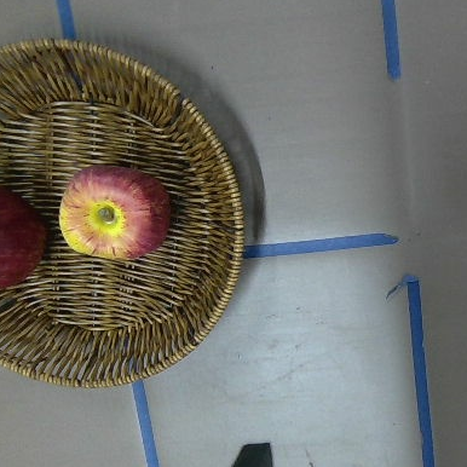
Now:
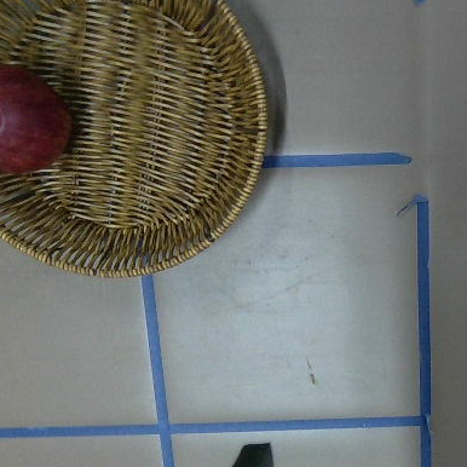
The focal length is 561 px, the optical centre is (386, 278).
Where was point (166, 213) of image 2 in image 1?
[149, 312]
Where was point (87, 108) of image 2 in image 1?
[62, 212]
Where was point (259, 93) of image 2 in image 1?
[233, 192]
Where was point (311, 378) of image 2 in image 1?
[310, 466]
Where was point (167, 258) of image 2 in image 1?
[152, 363]
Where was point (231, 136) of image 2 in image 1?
[210, 230]
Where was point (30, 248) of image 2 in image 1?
[14, 363]
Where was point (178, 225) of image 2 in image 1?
[162, 324]
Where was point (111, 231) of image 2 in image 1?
[96, 334]
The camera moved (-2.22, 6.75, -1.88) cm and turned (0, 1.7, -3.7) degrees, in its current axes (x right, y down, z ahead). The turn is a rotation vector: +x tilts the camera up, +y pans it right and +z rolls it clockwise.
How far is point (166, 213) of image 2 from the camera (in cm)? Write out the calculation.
Match in image 1: (149, 312)
Lens distortion: small
With the camera's turn undone = (149, 312) rotated by (0, -1.7, 3.7) degrees = (127, 296)
Parallax in y = 296 − 213 = 83 px
Pixels from centre = 296 − 278 = 18 px
Depth = (focal length × move down − pixels from centre × move ahead) ÷ parallax = (561 × 6.75 − 18 × (-1.88)) ÷ 83 = (3786.75 − (-33.84)) ÷ 83 = 3820.59 ÷ 83 = 46.0 cm
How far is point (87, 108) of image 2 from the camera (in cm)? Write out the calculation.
Match in image 1: (62, 212)
Lens distortion: small
With the camera's turn undone = (62, 212) rotated by (0, -1.7, 3.7) degrees = (44, 189)
Parallax in y = 189 − 108 = 81 px
Pixels from centre = 189 − 278 = -89 px
Depth = (focal length × move down − pixels from centre × move ahead) ÷ parallax = (561 × 6.75 − (-89) × (-1.88)) ÷ 81 = (3786.75 − 167.32) ÷ 81 = 3619.43 ÷ 81 = 44.7 cm
